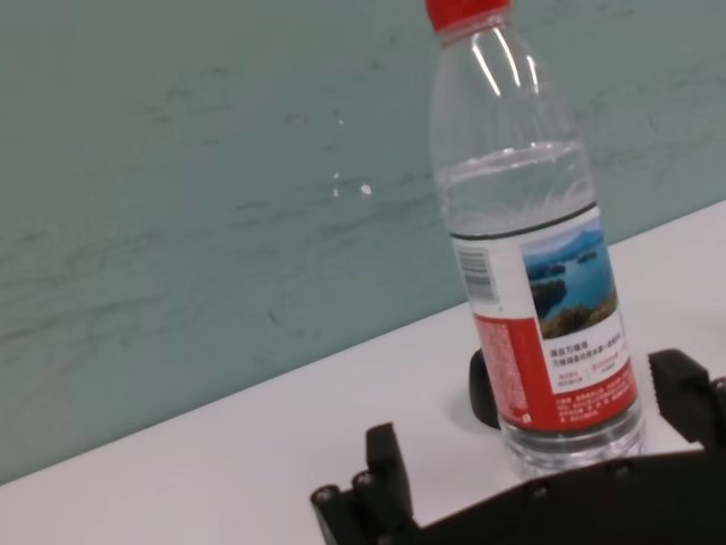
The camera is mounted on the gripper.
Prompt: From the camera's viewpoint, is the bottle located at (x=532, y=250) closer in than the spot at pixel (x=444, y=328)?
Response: Yes

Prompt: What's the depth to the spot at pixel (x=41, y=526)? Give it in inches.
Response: It's 16.5 in away.

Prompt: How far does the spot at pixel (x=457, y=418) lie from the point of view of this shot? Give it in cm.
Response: The depth is 41.0 cm.

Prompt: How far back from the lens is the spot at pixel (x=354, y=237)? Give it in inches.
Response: 22.4 in or so.

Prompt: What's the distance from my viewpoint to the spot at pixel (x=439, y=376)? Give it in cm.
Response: 47.6 cm or so.

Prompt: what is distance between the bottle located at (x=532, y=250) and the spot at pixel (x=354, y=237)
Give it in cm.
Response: Best guess: 31.1 cm.

